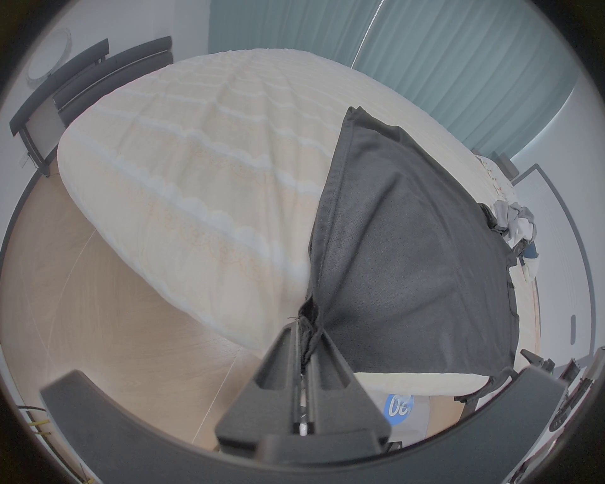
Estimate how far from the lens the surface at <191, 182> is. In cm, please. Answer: 12.8
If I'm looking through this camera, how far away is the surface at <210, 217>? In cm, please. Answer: 12.2
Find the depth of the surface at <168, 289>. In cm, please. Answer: 10.3
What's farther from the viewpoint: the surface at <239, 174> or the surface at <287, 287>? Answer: surface at <239, 174>
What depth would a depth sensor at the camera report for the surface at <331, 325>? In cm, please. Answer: 11.3
